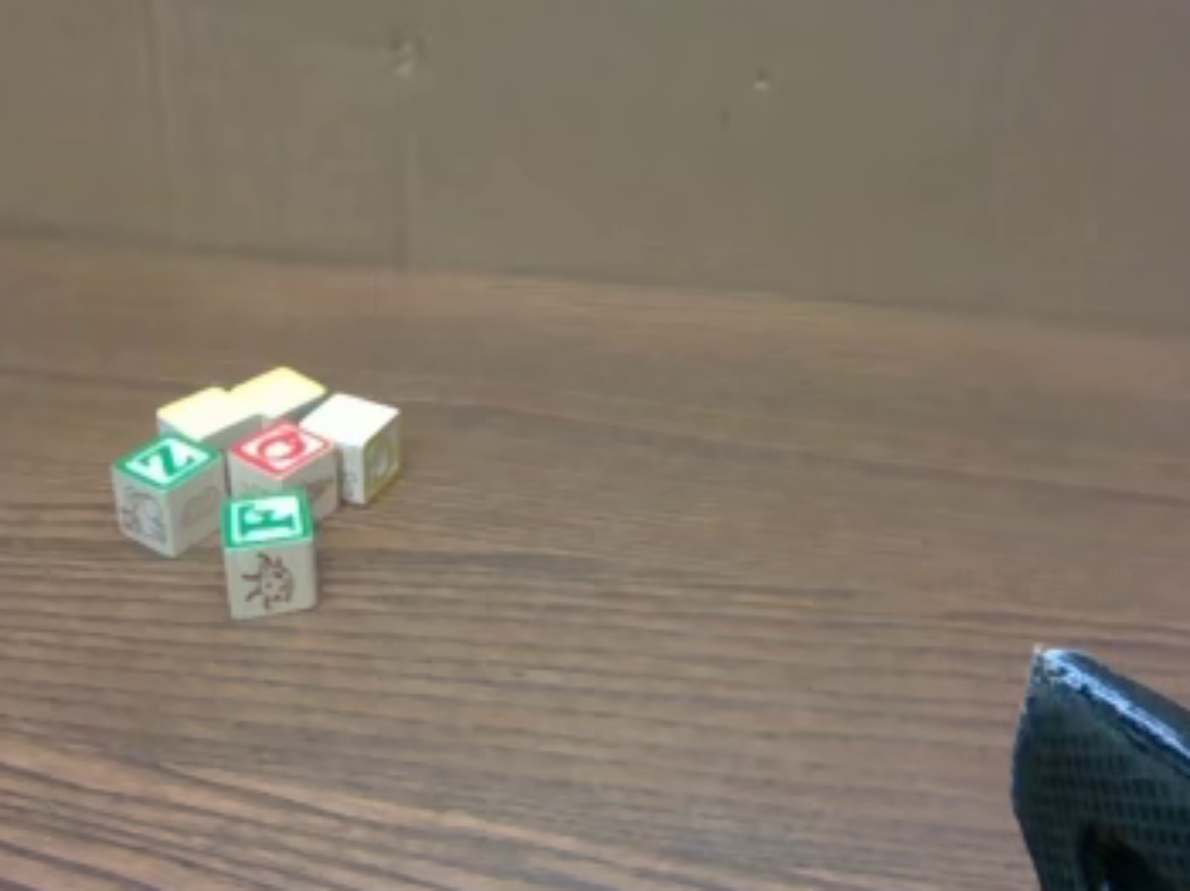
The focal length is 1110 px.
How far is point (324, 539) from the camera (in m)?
0.420
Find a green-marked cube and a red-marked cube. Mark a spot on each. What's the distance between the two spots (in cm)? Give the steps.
Green-marked cube: at (171, 477), depth ≈ 40.3 cm
Red-marked cube: at (287, 457), depth ≈ 41.8 cm
Difference in the image plane ≈ 4.0 cm
Depth difference = 41.8 − 40.3 = 1.5 cm
Total distance = √(difference in the image plane² + depth difference²) = √(4.0² + 1.5²) = 4.3 cm
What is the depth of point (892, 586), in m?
0.396
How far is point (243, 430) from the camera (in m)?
0.438
